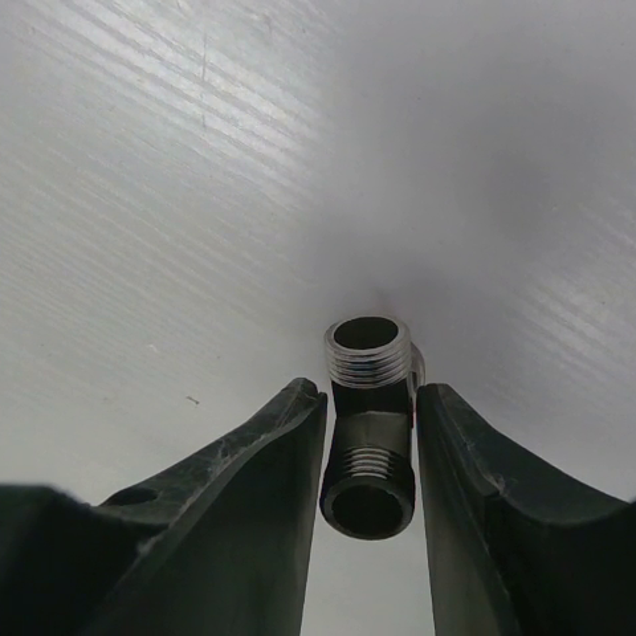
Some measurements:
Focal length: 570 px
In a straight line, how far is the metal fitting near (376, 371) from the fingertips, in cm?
2.1

